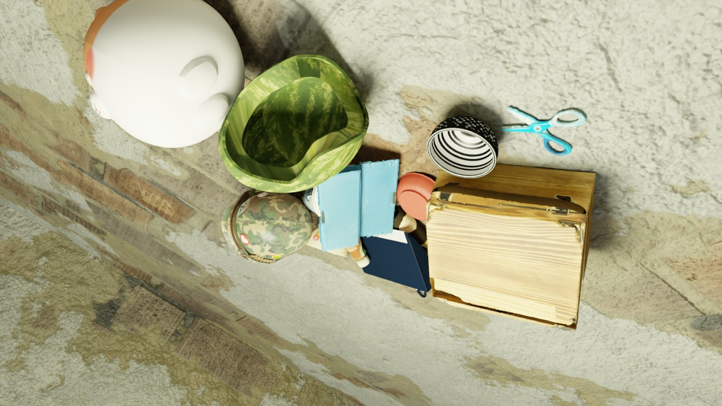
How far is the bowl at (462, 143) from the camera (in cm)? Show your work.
Edges: (426, 146), (498, 146)
True size: about 12.4 cm
Size in pixels = 498 - 426 = 72 px
Focal length: about 520 px
Distance from the camera = focal length * true size / size in pixels = 520 * 12.4 / 72 = 89.6 cm
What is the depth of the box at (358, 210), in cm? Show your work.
Edges: (353, 165), (353, 246)
True size: about 17.3 cm
Size in pixels = 246 - 165 = 81 px
Distance from the camera = focal length * true size / size in pixels = 520 * 17.3 / 81 = 111.1 cm
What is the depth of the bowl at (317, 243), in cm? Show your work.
Edges: (310, 236), (348, 253)
True size: about 10.9 cm
Size in pixels = sqrt((348 - 310)^2 + (253 - 236)^2) = 42 px
Distance from the camera = focal length * true size / size in pixels = 520 * 10.9 / 42 = 135.0 cm
